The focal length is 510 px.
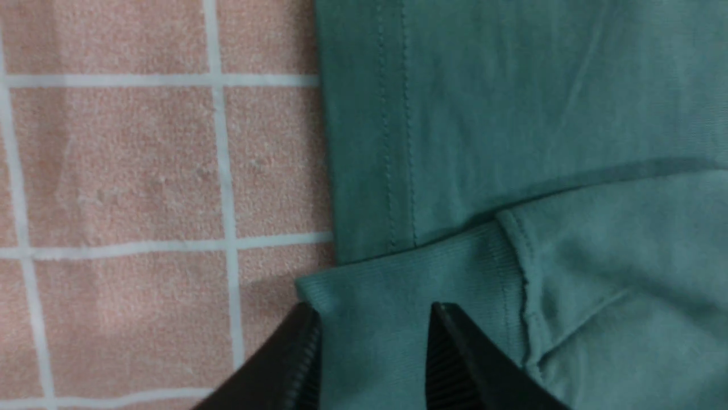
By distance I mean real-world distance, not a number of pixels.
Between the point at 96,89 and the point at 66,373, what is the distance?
70 millimetres

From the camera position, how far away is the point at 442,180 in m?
0.134

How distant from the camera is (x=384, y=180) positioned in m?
0.131

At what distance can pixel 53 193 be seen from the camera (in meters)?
0.121

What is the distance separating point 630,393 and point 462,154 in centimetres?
8.7

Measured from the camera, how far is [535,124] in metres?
0.136

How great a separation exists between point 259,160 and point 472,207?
57 mm

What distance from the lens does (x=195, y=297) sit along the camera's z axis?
5.10 inches

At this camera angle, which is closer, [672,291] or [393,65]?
[393,65]

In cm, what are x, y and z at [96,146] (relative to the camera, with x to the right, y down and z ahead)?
(-6.3, -1.5, 12.0)

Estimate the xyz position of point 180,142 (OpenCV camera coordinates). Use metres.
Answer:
(-0.044, -0.017, 0.123)

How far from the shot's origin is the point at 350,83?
126mm

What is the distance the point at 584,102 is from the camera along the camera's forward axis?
13.7 cm

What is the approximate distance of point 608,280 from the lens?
0.145m

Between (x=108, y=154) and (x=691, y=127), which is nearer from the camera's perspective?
(x=108, y=154)

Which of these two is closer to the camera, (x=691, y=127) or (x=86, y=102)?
(x=86, y=102)

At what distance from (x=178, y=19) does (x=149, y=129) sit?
0.026 m

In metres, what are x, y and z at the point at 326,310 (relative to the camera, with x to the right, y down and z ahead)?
(-0.010, 0.025, 0.130)

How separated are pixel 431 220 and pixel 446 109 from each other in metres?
0.029

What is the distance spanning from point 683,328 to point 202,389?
137 mm

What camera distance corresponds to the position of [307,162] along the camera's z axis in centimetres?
12.9
